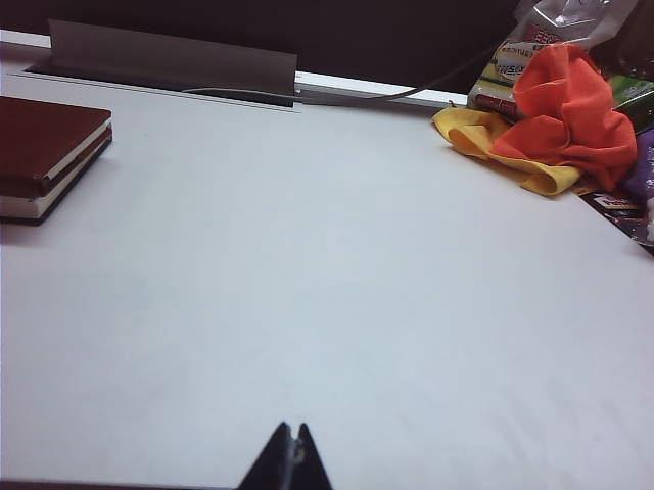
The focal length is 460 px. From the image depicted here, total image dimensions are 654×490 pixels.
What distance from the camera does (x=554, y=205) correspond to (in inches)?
21.26

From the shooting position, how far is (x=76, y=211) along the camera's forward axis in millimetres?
384

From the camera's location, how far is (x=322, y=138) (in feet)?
2.002

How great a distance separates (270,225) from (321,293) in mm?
99

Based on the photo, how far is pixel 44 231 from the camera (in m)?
0.356

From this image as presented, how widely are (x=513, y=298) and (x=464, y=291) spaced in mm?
40

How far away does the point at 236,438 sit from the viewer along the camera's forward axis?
0.784 ft

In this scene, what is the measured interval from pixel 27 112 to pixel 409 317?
38.4 cm

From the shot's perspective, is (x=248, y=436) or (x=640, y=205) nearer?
(x=248, y=436)

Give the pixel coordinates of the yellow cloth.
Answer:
[489,142]

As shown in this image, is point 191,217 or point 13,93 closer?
point 191,217

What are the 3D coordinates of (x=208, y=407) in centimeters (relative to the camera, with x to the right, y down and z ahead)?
(-6.7, 8.9, 25.1)

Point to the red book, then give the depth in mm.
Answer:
(47, 138), 388 mm

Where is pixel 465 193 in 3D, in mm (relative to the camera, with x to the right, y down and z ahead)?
(152, -57, 532)

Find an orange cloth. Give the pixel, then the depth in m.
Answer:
[567,113], 0.601 m

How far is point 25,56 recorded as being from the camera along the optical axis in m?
0.701

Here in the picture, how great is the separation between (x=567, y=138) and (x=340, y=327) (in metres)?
0.455

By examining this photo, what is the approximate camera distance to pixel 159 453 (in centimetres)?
22.7

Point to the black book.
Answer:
(40,199)

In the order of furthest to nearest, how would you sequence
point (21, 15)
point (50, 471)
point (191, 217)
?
point (21, 15), point (191, 217), point (50, 471)

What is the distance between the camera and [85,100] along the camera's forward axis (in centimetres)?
59.0
